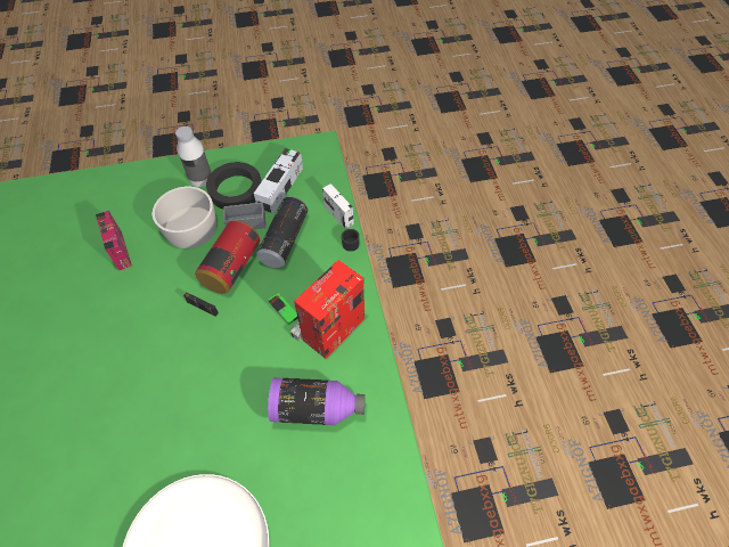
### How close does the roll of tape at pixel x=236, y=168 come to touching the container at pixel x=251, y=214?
0.6 inches.

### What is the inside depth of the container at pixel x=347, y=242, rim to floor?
0.9 inches.

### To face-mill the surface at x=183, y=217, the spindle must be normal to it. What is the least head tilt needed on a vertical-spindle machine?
1 degree.

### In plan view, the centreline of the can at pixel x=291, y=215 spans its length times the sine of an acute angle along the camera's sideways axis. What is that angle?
17 degrees.

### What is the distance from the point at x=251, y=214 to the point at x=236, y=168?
4.4 inches.

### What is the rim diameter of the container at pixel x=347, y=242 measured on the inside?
1.1 inches.

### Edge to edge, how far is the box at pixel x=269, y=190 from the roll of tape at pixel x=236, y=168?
0.4 inches.

